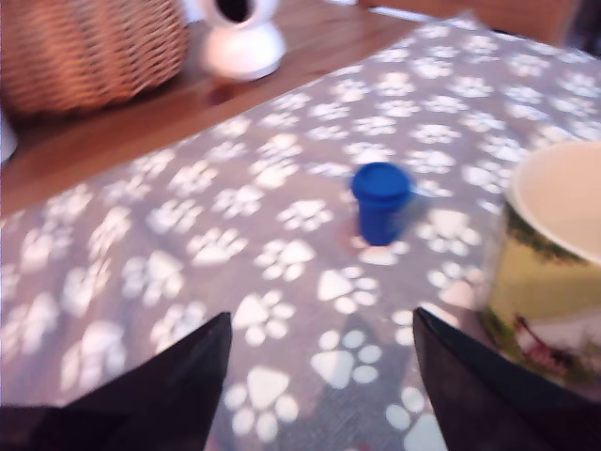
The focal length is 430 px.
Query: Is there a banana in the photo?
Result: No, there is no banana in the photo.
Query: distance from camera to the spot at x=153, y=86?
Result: 17.1 in
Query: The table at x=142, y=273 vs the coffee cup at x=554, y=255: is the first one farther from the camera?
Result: Yes
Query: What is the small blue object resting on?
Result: It is resting on a greyish cloth with white paw prints.
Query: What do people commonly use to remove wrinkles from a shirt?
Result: An iron
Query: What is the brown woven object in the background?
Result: A wicker basket
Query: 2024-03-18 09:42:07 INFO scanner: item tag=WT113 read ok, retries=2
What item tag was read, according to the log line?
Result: WT113
